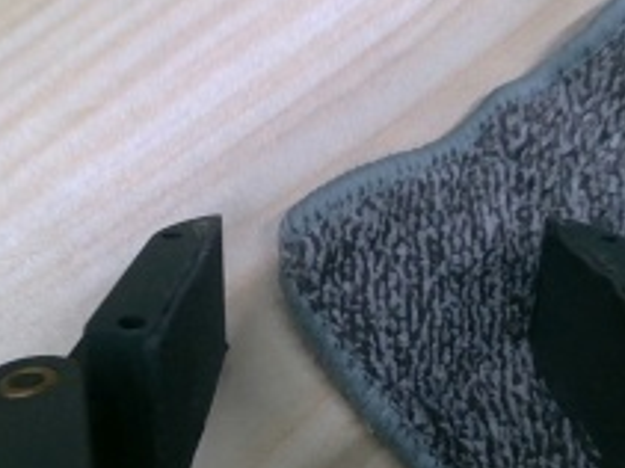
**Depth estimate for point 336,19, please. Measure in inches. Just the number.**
5.1

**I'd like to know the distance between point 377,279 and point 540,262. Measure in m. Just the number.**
0.029

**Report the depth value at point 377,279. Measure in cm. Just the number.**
11.2

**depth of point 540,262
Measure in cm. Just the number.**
9.3

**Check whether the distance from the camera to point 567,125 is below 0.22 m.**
yes

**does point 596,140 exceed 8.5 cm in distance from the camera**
yes

